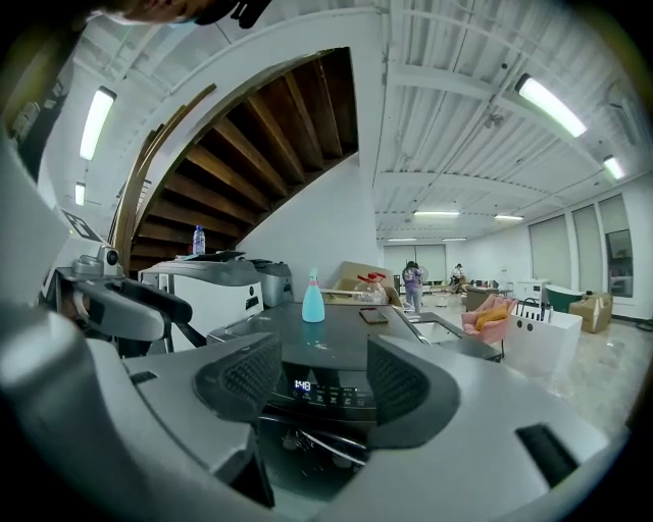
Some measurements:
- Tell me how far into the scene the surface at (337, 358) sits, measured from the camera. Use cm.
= 29.9
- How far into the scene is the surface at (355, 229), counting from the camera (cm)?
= 187.7
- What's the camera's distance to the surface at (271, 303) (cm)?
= 131.8
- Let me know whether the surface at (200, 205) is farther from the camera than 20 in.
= Yes.
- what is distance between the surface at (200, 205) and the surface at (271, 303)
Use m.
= 1.179
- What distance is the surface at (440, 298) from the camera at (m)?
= 5.125
